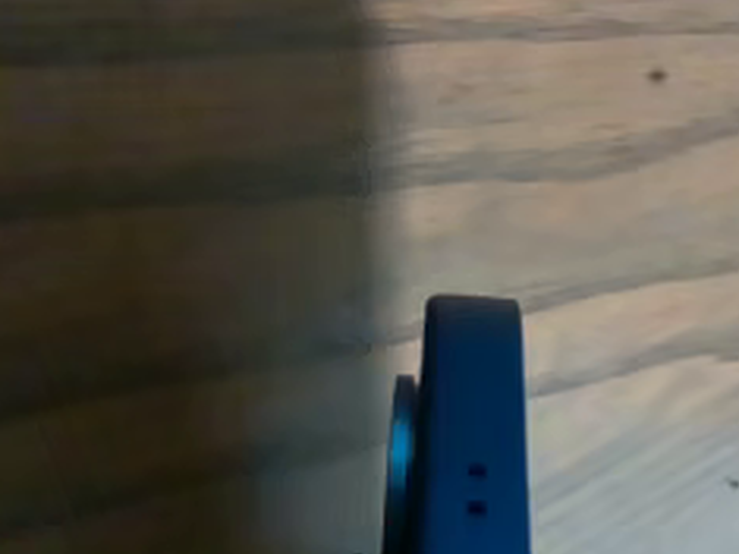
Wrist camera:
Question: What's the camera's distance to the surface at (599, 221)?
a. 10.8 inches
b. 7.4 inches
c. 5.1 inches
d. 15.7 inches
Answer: c

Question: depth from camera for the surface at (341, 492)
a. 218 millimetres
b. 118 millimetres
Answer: b

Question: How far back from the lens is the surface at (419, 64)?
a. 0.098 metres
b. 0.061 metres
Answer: a

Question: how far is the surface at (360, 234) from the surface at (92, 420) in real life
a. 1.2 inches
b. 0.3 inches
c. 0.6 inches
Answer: a

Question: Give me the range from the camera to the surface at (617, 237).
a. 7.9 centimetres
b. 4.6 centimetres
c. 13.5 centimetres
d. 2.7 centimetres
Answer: c

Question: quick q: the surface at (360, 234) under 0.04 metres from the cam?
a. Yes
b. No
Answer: b

